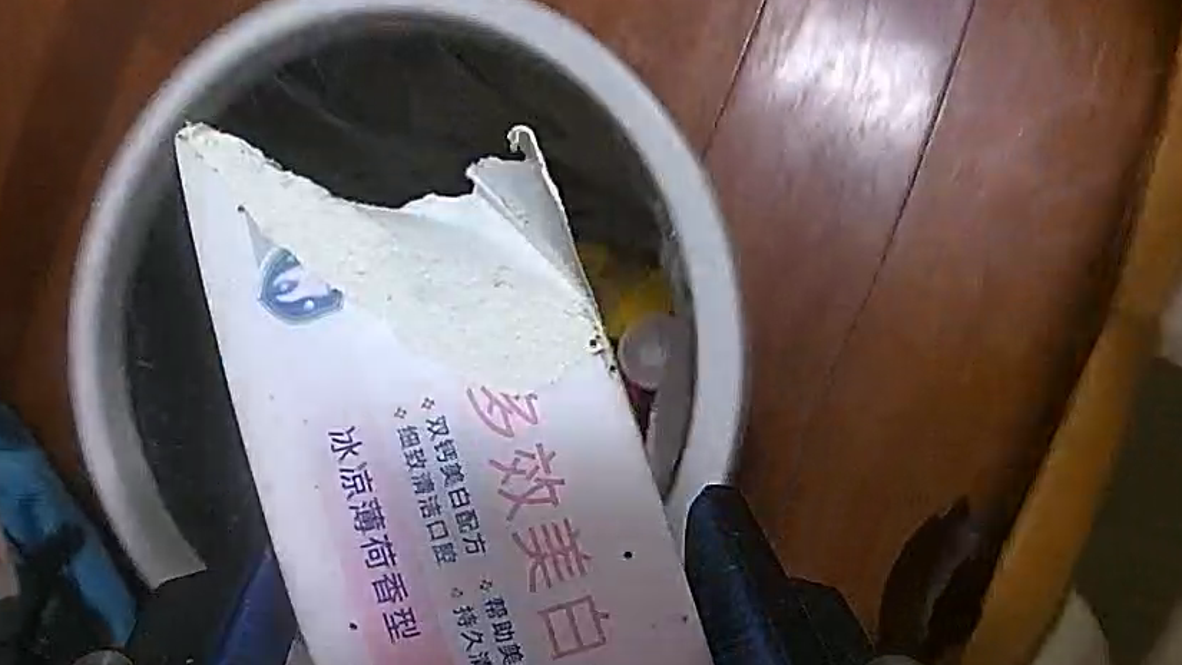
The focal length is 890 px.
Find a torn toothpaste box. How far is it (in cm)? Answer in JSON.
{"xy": [474, 546], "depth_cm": 9.6}
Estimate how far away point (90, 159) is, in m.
0.705
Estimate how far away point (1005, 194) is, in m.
0.438
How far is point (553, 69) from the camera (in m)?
0.258
